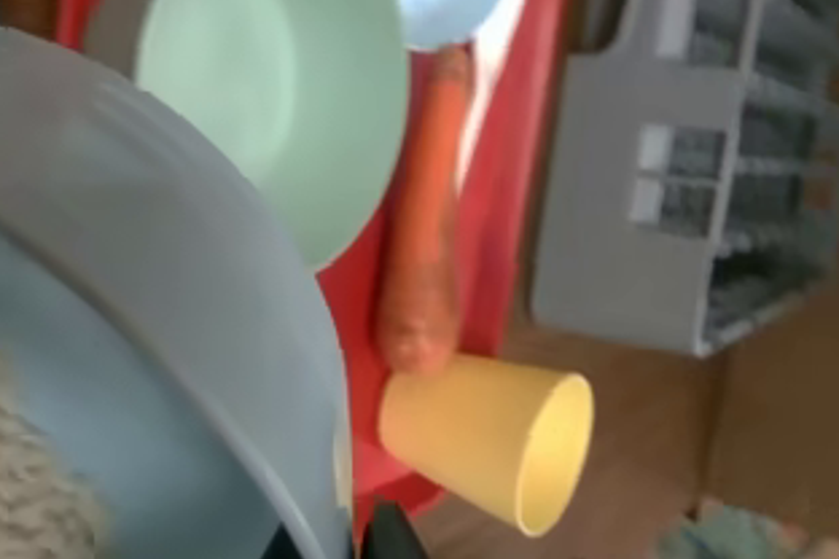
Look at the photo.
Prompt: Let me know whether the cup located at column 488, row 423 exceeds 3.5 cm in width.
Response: Yep.

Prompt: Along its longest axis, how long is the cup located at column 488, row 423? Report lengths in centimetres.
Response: 10.2 cm.

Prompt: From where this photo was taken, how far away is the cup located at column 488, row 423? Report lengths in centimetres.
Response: 39.1 cm.

